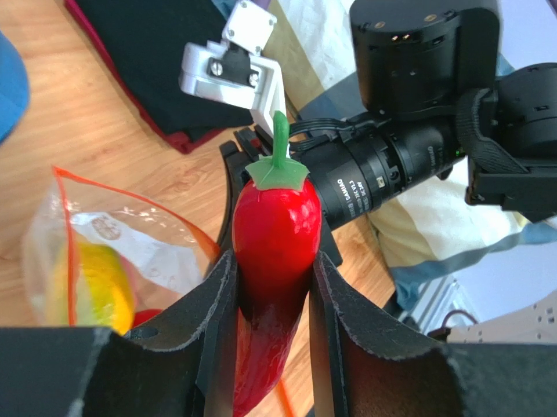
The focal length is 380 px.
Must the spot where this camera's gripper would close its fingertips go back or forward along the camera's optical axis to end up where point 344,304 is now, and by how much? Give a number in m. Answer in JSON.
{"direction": "back", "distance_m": 0.059}

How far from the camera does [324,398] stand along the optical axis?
0.305ft

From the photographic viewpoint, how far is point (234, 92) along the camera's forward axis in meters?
0.188

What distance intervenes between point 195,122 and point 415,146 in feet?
1.203

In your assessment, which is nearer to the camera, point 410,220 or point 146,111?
point 146,111

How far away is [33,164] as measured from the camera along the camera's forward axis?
0.414 m

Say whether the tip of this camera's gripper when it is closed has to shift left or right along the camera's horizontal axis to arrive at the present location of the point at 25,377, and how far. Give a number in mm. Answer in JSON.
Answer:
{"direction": "left", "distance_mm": 20}

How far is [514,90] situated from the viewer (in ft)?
0.708

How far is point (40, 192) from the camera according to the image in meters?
0.409

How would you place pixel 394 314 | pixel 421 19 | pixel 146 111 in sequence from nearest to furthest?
pixel 421 19 < pixel 146 111 < pixel 394 314

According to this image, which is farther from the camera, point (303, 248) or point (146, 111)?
point (146, 111)

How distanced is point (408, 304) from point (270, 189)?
2.268 feet

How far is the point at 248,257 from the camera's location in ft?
0.409

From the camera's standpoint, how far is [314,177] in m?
0.217

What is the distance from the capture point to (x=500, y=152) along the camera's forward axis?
0.195 m

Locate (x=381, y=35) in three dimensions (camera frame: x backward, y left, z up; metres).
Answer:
(-0.170, -0.046, 0.078)

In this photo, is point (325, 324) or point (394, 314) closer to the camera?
point (325, 324)

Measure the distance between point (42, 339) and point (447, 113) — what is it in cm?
21.6

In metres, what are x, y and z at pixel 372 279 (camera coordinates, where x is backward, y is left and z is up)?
(-0.693, -0.173, -0.131)

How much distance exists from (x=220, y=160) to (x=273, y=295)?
0.463 meters

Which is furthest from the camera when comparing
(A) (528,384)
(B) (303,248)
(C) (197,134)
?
(C) (197,134)

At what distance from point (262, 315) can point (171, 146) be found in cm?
43.7

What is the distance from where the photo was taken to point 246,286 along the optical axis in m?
0.132

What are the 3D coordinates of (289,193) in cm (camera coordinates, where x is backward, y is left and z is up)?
(-11.7, -0.4, 0.5)

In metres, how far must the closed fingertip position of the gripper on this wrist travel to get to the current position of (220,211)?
0.403

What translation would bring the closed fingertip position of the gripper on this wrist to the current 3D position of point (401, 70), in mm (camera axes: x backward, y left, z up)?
(-33, -60, 87)

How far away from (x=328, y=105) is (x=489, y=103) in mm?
466
